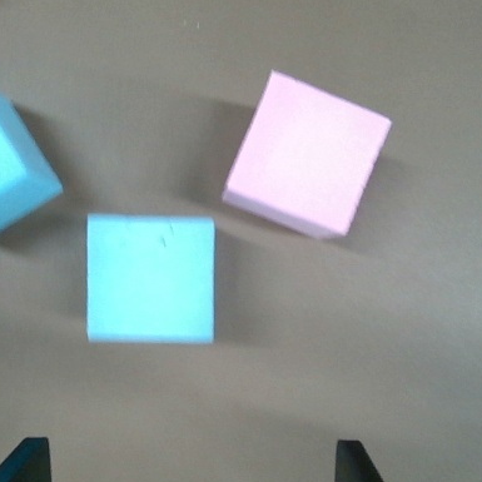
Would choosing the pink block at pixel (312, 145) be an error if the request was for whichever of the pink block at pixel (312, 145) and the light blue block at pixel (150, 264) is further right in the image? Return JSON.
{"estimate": "no"}
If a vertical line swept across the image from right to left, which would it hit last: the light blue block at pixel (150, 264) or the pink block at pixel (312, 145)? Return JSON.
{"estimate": "the light blue block"}
